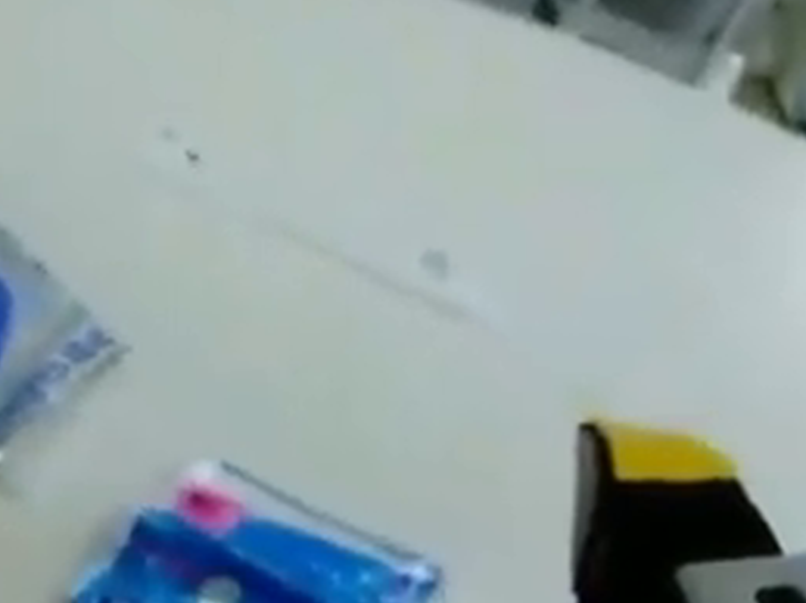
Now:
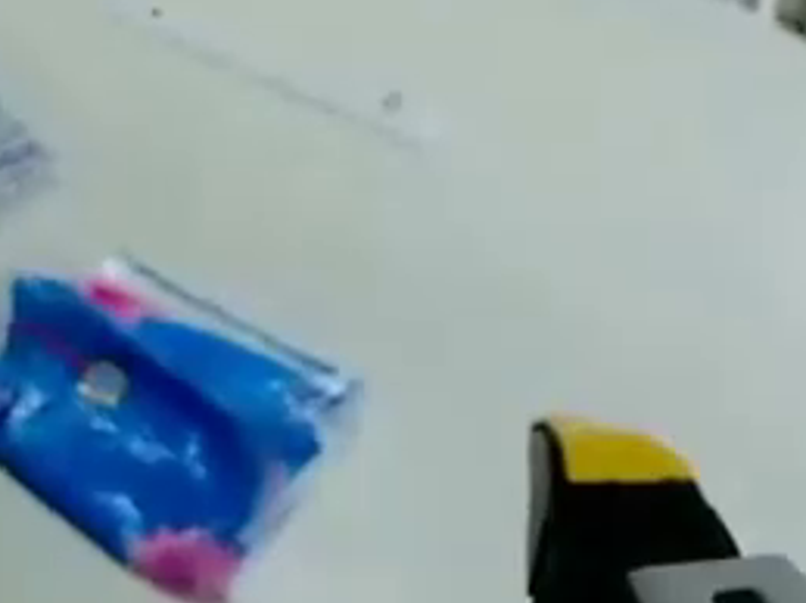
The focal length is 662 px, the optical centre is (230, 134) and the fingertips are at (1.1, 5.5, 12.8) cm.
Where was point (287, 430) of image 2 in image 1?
out of view
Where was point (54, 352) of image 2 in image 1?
[169, 568]
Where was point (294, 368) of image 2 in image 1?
[379, 558]
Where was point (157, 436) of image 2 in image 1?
out of view
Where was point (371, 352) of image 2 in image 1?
[445, 537]
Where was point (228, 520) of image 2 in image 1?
out of view
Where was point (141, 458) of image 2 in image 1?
out of view
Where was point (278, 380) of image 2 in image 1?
[368, 573]
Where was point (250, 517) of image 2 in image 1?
out of view
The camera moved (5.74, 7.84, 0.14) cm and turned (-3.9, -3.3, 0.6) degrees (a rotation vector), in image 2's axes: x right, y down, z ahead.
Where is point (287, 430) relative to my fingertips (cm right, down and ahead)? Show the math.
Match in image 1: out of view, so can't triangulate
Depth by eye: about 19.9 cm
Right of the camera: about 1.9 cm
Down from the camera: about 9.6 cm
Offset = (right, down, depth) - fingertips = (1.9, 9.6, 19.9) - (1.1, 5.5, 12.8) = (0.8, 4.1, 7.1) cm
If I closed now, would that point be between the fingertips? no
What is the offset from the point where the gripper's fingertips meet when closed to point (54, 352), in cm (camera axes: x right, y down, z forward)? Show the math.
Match in image 1: (169, 568)
Lens distortion: large, but it has little effect on this depth
With the camera's turn undone = (169, 568) rotated by (3.9, 3.3, -0.6) degrees = (213, 505)
Shift in x = 213 - 54 = 159 px
Pixels from centre = 213 - 230 = -17 px
Depth = (focal length * move right - pixels from centre * move ahead) / shift = (662 * 5.74 - (-17) * 0.14) / 159 = (3799.88 - (-2.38)) / 159 = 3802.26 / 159 = 23.9 cm
Right of the camera: about -6.8 cm
Down from the camera: about 8.4 cm
Offset = (right, down, depth) - fingertips = (-6.8, 8.4, 23.9) - (1.1, 5.5, 12.8) = (-7.9, 2.9, 11.1) cm
If I closed now, would that point be between the fingertips? no
